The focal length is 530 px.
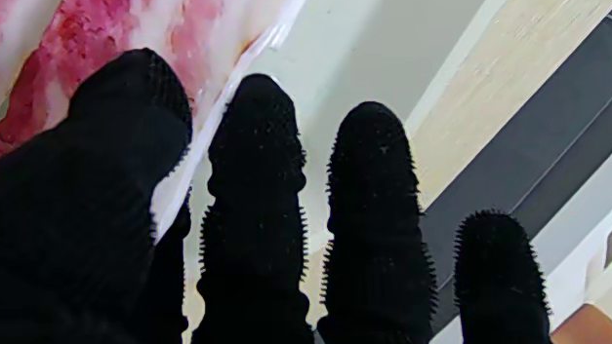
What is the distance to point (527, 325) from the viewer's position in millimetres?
127

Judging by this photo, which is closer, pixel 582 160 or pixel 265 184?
pixel 265 184

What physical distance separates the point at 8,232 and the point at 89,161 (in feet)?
0.046

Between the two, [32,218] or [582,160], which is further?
[582,160]

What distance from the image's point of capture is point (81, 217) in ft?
0.207

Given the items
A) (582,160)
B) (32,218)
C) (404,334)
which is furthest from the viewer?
(582,160)

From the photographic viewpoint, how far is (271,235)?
12.5 cm

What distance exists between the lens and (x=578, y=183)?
39.4 cm

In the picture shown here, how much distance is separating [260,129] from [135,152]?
0.188 feet

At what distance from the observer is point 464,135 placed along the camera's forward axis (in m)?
0.396

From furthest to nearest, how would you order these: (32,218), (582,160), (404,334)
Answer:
1. (582,160)
2. (404,334)
3. (32,218)

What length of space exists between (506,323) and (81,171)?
99 millimetres

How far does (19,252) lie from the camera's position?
0.058m

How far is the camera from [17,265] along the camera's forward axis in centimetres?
5.8

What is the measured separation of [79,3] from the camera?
5.27 inches

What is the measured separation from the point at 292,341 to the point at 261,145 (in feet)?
0.145

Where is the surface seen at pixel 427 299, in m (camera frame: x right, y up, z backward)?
(0.026, -0.029, -0.131)

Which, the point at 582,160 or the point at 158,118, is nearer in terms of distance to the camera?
the point at 158,118

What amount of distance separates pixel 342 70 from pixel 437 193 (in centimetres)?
21.4

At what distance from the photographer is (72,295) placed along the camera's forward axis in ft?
0.195

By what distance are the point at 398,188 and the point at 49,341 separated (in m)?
0.099

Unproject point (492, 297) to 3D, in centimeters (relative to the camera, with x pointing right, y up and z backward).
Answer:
(4.0, -2.8, -13.1)

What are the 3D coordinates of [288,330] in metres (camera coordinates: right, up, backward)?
(-0.004, -0.034, -0.120)
